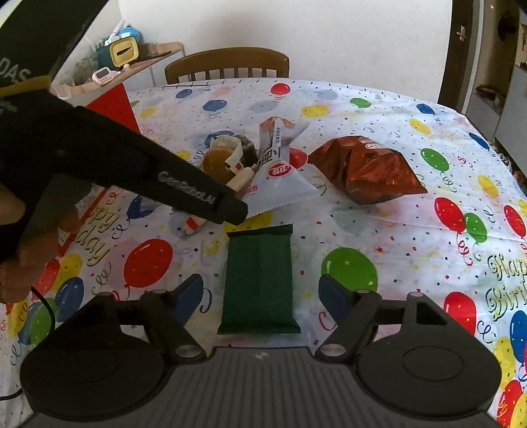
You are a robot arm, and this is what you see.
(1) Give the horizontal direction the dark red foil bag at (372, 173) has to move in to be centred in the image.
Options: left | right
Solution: left
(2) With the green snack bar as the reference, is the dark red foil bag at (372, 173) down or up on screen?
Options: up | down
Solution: up
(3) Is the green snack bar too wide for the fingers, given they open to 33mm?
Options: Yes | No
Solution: Yes
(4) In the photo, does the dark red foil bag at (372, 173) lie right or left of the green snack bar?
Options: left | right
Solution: right
